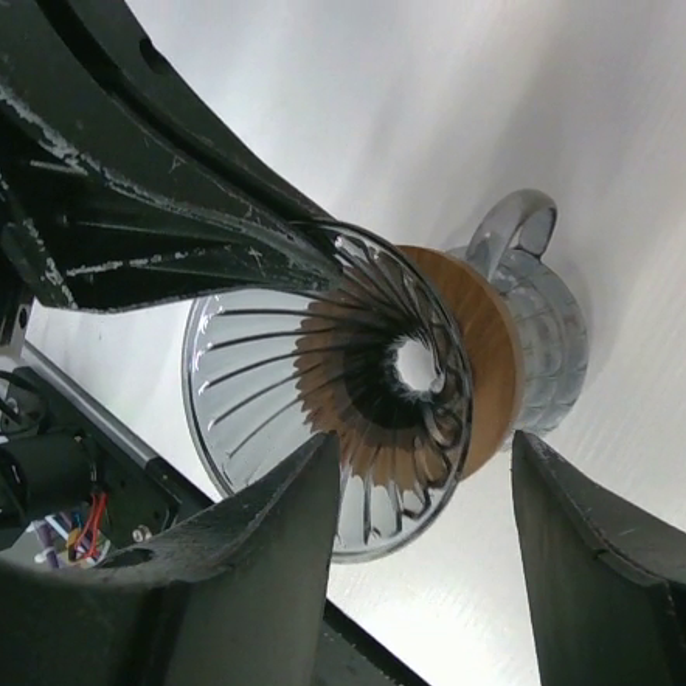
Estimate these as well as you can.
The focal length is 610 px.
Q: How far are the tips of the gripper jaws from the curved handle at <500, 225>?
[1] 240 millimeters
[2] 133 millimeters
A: [2]
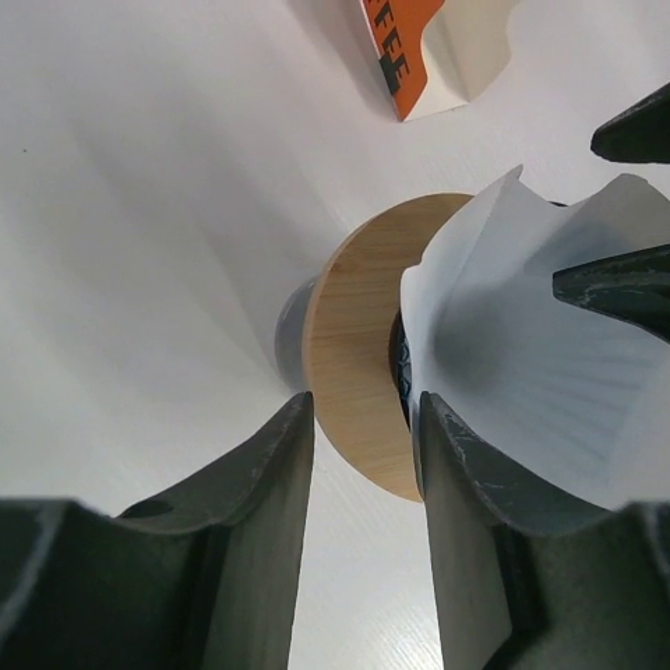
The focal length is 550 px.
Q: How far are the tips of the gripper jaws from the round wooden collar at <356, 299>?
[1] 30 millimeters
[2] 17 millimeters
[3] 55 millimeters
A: [3]
